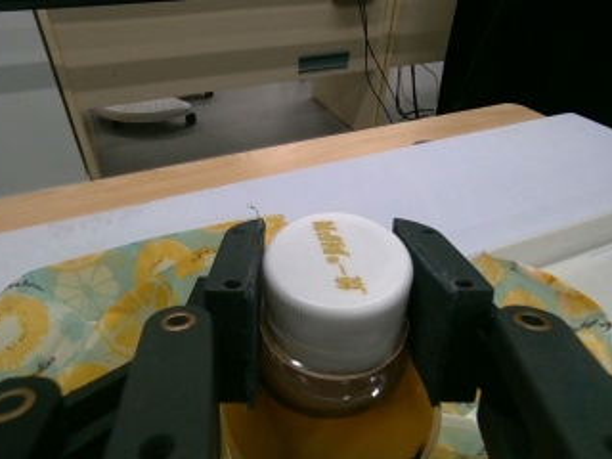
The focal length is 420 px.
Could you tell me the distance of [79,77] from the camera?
1229 millimetres

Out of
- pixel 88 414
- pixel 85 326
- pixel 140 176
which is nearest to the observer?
pixel 88 414

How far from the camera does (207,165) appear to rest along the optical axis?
51.9cm

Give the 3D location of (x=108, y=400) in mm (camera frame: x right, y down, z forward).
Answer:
(-32, 28, 66)

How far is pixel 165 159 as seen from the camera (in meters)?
1.64

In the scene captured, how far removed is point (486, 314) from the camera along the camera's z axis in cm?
7.5

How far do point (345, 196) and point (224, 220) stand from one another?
131mm

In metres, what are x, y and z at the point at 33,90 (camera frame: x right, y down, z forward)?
(-0.800, -0.407, 1.171)

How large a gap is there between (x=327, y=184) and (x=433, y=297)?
15.20 inches

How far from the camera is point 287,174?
1.552ft

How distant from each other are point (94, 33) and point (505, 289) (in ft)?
4.37

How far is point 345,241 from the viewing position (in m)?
0.09

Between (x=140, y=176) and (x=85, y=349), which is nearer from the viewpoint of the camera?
(x=85, y=349)

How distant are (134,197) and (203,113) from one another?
5.434ft

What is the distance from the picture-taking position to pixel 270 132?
1.86 metres

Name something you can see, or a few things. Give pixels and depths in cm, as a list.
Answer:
- white-capped bottle (337, 278): 8.4 cm

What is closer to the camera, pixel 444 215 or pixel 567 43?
pixel 444 215

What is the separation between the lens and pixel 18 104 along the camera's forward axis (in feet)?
3.85
